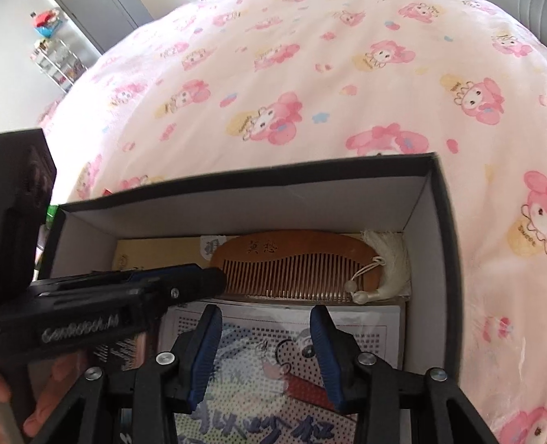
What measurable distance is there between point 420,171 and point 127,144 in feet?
1.289

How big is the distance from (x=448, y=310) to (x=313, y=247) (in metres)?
0.102

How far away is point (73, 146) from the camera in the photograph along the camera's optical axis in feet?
1.381

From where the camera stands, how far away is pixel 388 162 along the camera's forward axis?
0.321 ft

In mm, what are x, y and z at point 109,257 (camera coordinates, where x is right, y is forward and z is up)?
(-176, 226, -34)

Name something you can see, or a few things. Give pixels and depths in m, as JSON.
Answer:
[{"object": "bed", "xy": [309, 74], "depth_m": 0.283}, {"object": "dotted card", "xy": [292, 379], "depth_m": 0.126}]

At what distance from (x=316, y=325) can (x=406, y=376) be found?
0.154 feet

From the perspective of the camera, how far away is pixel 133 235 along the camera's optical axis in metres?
0.219

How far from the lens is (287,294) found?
0.156 metres

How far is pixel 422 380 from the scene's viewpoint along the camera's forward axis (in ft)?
0.211

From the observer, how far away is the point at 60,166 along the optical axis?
0.425 meters

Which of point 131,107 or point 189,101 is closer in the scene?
point 189,101

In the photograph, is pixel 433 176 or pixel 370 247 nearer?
pixel 433 176

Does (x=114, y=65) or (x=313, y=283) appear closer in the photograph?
(x=313, y=283)

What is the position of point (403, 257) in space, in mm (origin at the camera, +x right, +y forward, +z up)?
(87, 152, -22)

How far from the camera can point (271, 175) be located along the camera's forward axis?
0.379 ft

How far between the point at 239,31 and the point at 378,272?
1.833ft

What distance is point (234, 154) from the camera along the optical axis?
0.255m
